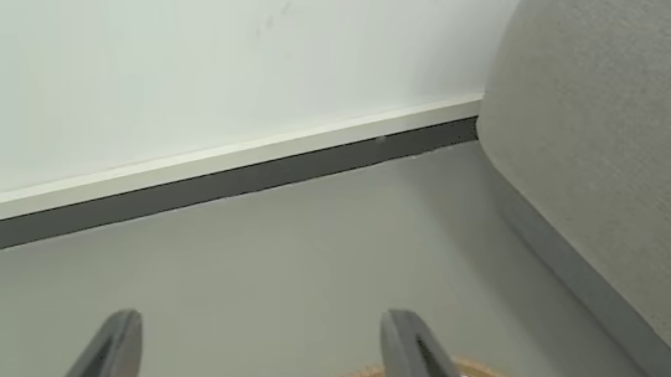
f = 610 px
Query: Please compare the spot at column 648, row 63 and the spot at column 26, row 264 and say which is nearer to the camera.
Result: the spot at column 648, row 63
Query: So how far away from us is the spot at column 573, row 89 in this picture? Round it.
Result: approximately 54 centimetres
Query: Work out how far the spot at column 302, row 371 is from the spot at column 26, row 264. Round it.
Result: approximately 33 centimetres
